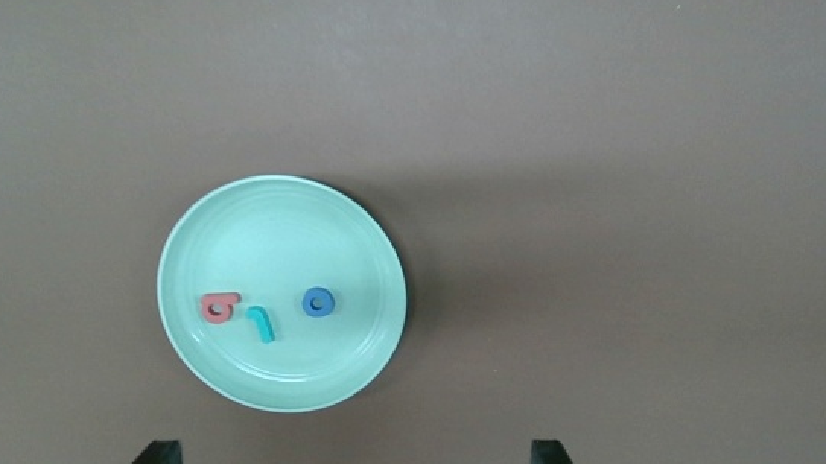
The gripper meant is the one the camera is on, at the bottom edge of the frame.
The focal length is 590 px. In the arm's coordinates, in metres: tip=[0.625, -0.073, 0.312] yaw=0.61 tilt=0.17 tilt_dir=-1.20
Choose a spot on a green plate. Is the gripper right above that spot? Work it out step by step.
Green plate: pixel (285, 210)
Where the gripper would land: (397, 209)
Offset right in the picture: about -0.089 m
Offset up in the picture: about 0.001 m
Picture right, in the arm's axes = (cos(yaw), sin(yaw)) = (cos(0.61), sin(0.61)) = (0.820, 0.573)
Picture up, in the arm's axes = (-sin(yaw), cos(yaw)) = (-0.573, 0.820)
Move = offset right * picture right + offset up * picture up = -0.089 * (0.820, 0.573) + 0.001 * (-0.573, 0.820) = (-0.074, -0.050) m
Target = tip + move = (0.625, -0.073) + (-0.074, -0.050) = (0.551, -0.123) m
Distance to move = sqrt((-0.074)^2 + (-0.050)^2) = 0.089 m
Lined up (within 0.02 m)? 0.089 >= 0.02, so no
